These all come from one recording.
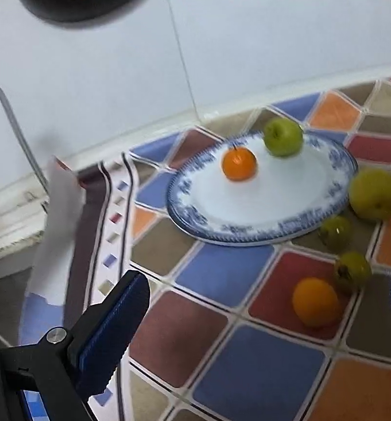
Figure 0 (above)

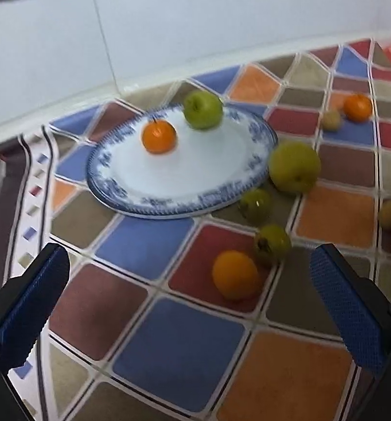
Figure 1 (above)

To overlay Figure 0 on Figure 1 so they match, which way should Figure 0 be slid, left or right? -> left
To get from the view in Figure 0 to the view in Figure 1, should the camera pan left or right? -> right
